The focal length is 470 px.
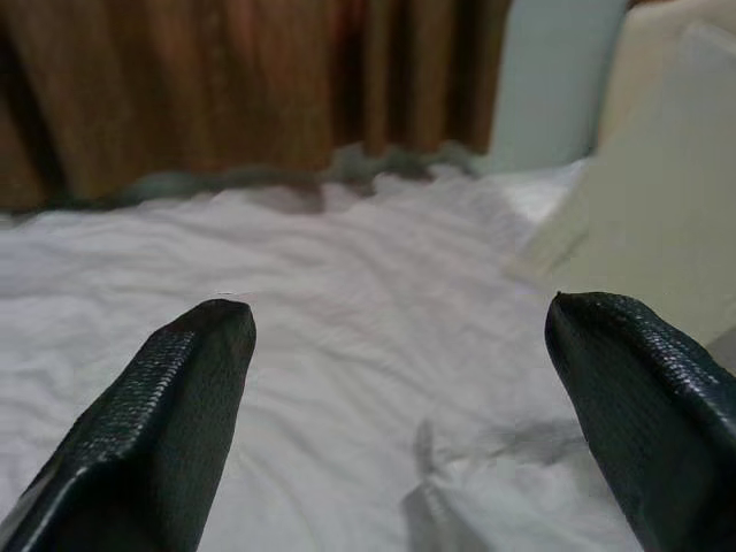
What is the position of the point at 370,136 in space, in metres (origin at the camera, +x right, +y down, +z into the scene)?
(0.000, -0.286, 0.947)

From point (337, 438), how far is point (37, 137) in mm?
781

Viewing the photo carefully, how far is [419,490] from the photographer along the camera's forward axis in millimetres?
415

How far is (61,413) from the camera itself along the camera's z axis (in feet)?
1.61

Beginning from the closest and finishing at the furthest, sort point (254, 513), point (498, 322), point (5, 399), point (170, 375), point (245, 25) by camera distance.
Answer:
1. point (170, 375)
2. point (254, 513)
3. point (5, 399)
4. point (498, 322)
5. point (245, 25)

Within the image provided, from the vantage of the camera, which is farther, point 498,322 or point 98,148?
point 98,148

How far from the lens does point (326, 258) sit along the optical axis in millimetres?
798

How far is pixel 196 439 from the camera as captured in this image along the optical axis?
7.0cm

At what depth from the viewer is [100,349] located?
581 mm

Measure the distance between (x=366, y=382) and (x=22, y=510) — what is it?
49.7cm

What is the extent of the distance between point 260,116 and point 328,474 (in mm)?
690

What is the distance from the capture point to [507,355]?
57.4 cm

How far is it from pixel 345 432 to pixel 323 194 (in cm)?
64.3

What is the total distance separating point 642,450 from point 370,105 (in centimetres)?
92.5

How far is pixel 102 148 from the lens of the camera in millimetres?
840

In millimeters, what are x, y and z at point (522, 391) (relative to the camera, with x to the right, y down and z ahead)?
(169, 128, 515)

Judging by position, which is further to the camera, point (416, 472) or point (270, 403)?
point (270, 403)

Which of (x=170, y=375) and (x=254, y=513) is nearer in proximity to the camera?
(x=170, y=375)

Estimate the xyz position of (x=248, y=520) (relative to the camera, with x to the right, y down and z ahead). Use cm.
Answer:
(-10.4, 20.8, 39.4)

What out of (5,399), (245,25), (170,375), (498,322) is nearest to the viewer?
(170,375)

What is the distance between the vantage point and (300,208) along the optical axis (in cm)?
95.7

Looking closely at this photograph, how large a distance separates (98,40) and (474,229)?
0.75 metres

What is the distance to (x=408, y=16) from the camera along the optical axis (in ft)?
2.92
